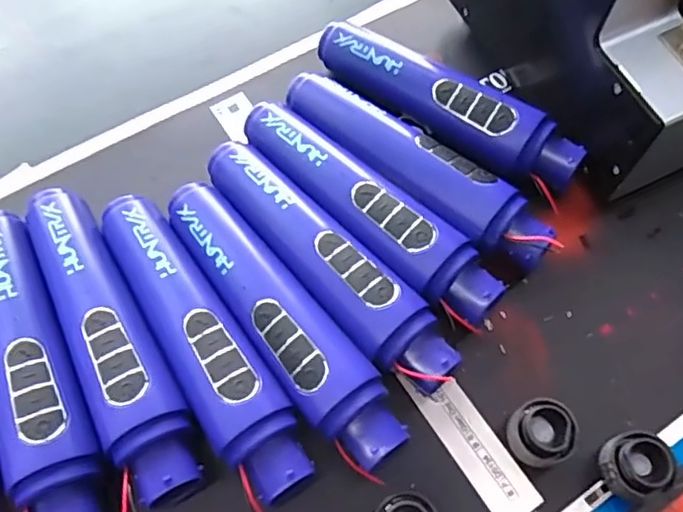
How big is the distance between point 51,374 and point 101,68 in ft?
0.769

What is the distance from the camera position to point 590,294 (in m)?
0.321

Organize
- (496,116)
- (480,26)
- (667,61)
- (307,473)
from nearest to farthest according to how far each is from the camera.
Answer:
(307,473) < (667,61) < (496,116) < (480,26)

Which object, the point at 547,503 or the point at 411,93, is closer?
the point at 547,503

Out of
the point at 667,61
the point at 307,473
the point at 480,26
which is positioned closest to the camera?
the point at 307,473

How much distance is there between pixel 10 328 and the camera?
288mm

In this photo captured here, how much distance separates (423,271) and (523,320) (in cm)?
6.7

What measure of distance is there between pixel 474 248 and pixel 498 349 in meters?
0.056

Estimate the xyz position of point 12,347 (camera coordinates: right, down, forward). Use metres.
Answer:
(-0.150, 0.042, 0.275)

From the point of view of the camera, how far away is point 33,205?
1.056ft

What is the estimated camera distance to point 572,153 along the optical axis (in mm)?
322

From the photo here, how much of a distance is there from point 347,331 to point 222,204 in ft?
0.323

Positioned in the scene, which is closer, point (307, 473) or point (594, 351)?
point (307, 473)

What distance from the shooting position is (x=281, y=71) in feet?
1.264

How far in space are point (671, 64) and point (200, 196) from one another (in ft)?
0.814

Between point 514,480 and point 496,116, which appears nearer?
point 514,480

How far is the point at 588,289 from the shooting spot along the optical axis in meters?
0.322

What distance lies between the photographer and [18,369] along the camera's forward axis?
0.274m

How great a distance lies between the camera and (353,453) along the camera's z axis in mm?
267

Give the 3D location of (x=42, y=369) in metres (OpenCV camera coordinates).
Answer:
(-0.137, 0.052, 0.276)

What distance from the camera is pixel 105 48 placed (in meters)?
0.425

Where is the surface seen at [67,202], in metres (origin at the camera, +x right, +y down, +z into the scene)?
(-0.149, -0.029, 0.326)

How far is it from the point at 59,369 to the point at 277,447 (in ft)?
0.355
